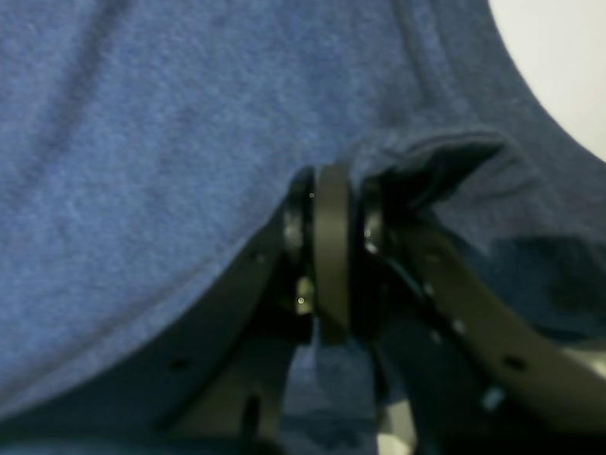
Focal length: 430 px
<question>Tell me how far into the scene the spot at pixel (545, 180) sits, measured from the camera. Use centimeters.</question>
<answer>12.6 cm, roughly.</answer>
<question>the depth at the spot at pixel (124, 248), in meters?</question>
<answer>Roughly 0.188 m from the viewpoint.</answer>
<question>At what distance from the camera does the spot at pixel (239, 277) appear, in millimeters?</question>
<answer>It's 81 mm away.</answer>
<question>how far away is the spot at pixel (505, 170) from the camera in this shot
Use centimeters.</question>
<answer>Somewhere near 12.9 cm.</answer>
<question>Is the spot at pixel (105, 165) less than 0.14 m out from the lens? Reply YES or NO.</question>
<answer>NO</answer>
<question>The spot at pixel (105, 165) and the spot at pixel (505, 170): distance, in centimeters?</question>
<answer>Straight line: 15.7 cm.</answer>
